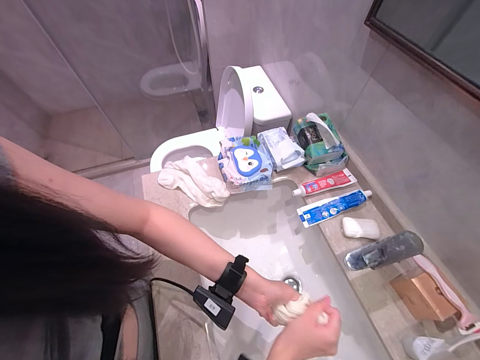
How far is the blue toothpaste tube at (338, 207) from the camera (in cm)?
52.2
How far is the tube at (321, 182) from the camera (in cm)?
55.3
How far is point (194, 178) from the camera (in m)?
0.547
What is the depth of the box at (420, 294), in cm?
40.1
